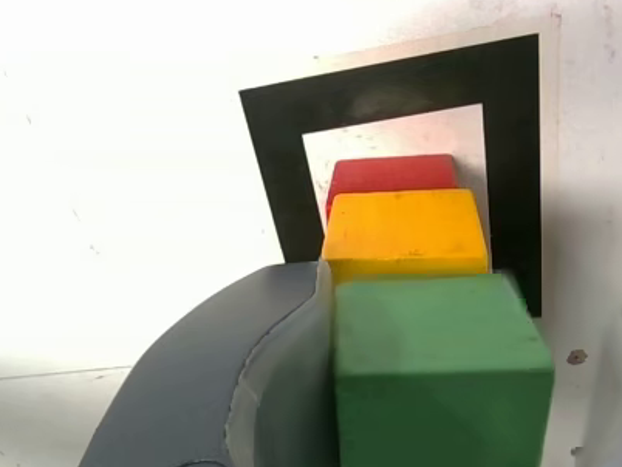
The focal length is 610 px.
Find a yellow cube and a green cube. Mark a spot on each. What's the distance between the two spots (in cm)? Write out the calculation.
Yellow cube: at (384, 234), depth ≈ 15.3 cm
Green cube: at (443, 361), depth ≈ 11.3 cm
Gap across the image ≈ 3.0 cm
Depth gap = 15.3 - 11.3 = 4.0 cm
Distance = √(gap across the image² + depth gap²) = √(3.0² + 4.0²) = 5.0 cm
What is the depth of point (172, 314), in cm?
26.0
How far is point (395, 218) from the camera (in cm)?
16.0
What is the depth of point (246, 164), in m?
0.218
